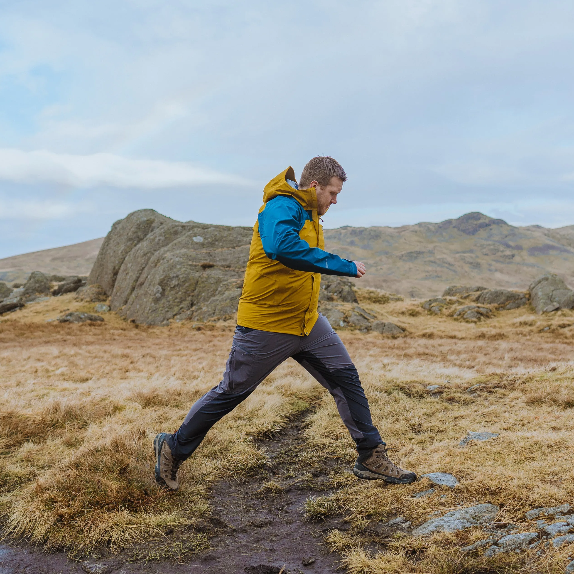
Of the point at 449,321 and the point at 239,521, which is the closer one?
the point at 239,521

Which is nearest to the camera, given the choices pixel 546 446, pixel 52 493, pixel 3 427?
pixel 52 493

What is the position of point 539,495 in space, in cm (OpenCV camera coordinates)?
(201, 166, 367)

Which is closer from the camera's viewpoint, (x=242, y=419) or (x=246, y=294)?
(x=246, y=294)

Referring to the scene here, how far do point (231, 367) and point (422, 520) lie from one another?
2.05 metres

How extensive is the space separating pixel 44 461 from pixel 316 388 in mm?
4853

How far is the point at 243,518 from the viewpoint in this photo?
13.2ft

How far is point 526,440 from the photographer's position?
16.3ft

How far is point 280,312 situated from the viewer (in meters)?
4.27

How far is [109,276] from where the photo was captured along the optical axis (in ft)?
112

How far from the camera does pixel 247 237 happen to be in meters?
33.8

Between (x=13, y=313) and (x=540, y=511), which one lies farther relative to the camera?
(x=13, y=313)

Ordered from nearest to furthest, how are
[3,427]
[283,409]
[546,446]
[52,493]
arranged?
[52,493]
[546,446]
[3,427]
[283,409]

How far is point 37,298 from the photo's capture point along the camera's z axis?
35448mm

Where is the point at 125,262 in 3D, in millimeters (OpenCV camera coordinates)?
(-11898, -1784, 33288)

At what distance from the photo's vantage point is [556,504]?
356cm

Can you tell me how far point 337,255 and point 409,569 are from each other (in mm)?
2129

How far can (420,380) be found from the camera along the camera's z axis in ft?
28.7

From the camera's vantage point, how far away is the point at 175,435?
444 cm

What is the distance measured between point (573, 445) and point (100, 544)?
451 cm

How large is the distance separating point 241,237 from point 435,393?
26.7 meters

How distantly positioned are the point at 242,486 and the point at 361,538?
5.20 ft

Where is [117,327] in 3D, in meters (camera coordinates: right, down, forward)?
(-8.98, 2.16, 23.98)
